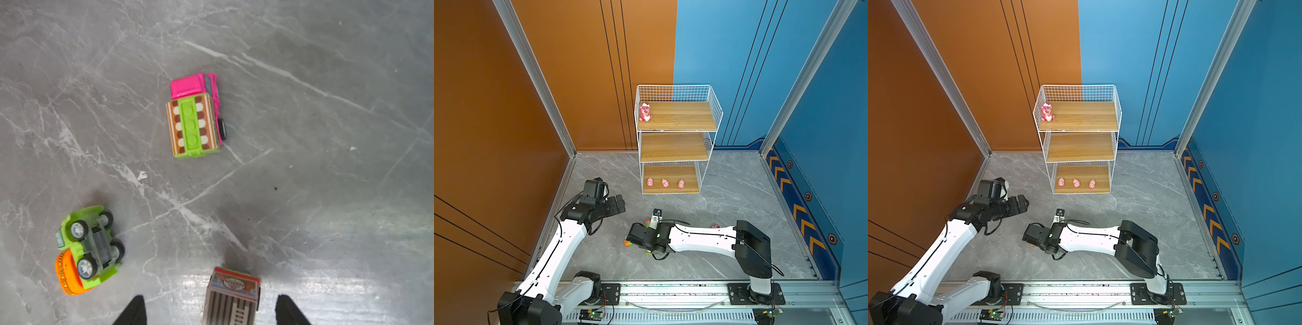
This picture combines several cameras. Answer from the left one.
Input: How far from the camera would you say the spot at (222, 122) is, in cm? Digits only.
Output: 14.6
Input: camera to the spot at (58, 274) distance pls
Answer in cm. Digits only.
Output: 14.7
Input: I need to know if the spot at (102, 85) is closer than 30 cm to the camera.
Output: yes
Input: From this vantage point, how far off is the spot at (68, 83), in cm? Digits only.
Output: 18.0
